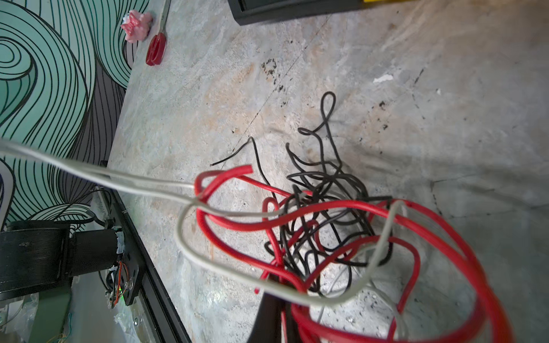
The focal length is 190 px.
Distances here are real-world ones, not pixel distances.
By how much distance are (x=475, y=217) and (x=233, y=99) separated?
21.5 centimetres

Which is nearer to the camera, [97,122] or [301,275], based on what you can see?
[301,275]

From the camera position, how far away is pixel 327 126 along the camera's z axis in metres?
0.145

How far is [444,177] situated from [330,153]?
0.066 meters

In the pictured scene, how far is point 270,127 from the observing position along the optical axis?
7.01 inches

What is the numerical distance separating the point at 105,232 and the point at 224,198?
0.276m

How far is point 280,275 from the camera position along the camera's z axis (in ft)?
0.255

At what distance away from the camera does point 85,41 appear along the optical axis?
1.442ft

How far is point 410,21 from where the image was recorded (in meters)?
0.120

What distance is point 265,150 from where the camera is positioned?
0.179 m

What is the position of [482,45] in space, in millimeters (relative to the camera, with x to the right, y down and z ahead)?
(103, -60, 99)

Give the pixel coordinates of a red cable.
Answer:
(326, 208)

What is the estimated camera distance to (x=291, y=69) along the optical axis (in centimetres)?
17.2

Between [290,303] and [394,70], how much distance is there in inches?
5.32

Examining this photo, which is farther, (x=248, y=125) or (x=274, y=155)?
(x=248, y=125)

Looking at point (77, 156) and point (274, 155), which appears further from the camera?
point (77, 156)

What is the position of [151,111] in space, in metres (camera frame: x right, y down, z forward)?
(-0.243, -0.100, 0.358)

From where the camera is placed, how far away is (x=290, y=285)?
77mm
